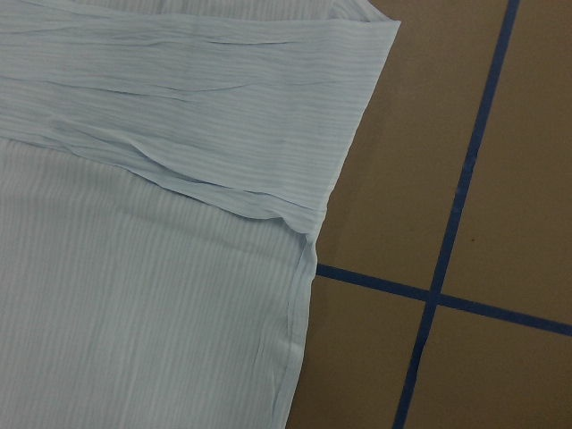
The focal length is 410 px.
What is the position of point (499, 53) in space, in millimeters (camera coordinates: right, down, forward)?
(183, -138, 355)

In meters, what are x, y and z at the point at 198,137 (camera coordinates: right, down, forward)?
(-0.072, -0.062, 0.336)

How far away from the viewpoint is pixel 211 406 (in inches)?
13.51

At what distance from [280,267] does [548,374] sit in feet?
0.843

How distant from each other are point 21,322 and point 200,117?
0.218 metres

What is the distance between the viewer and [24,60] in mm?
325

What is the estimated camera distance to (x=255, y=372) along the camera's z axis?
34.4cm

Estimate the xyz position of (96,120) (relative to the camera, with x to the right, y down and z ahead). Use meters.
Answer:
(-0.153, -0.074, 0.330)

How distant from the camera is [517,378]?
36.2 centimetres

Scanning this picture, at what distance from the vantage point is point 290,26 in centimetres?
33.9

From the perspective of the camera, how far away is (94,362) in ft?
1.097

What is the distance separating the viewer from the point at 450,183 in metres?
0.354

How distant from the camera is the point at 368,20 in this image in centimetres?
34.5

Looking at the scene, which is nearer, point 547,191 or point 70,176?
point 70,176

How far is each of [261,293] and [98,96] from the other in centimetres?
20.6

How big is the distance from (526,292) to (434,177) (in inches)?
5.13

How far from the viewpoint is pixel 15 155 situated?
326mm

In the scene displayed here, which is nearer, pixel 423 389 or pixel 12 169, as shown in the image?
pixel 12 169

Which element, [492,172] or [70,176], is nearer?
[70,176]

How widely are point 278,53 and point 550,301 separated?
318 mm

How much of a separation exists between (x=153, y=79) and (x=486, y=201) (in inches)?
11.69
